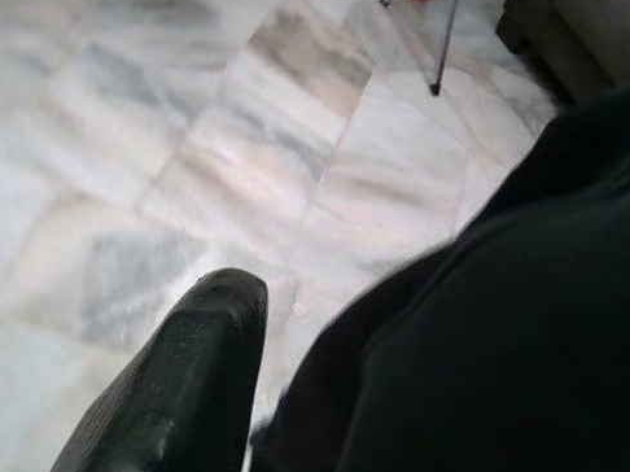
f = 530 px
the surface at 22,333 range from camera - 75cm
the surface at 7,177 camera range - 88cm
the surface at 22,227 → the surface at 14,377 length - 24cm
